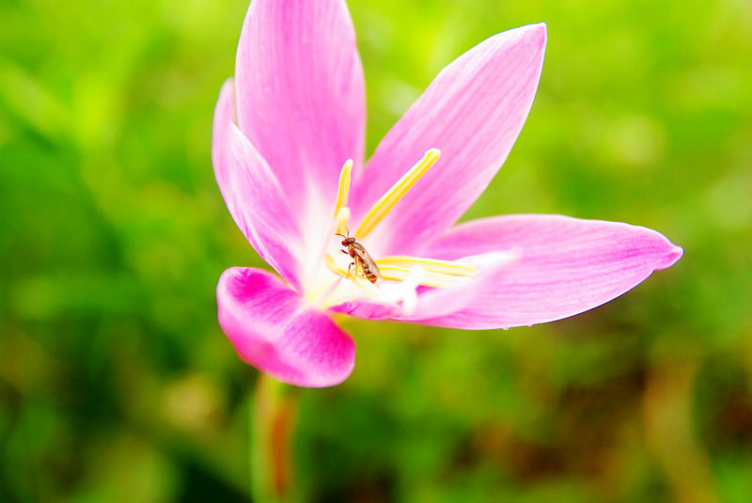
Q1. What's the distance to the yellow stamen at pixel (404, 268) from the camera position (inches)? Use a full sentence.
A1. The camera sees the yellow stamen at pixel (404, 268) at a depth of 5.7in.

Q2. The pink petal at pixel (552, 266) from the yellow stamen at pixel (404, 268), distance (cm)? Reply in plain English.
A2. Straight-line distance, the pink petal at pixel (552, 266) to the yellow stamen at pixel (404, 268): 2.0cm.

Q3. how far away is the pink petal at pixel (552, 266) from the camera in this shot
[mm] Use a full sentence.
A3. The camera is separated from the pink petal at pixel (552, 266) by 135mm.

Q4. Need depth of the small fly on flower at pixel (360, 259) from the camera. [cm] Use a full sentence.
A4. The depth of the small fly on flower at pixel (360, 259) is 14.1cm.

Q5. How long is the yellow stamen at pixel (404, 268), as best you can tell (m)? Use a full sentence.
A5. In real life, the yellow stamen at pixel (404, 268) is about 0.018m long.

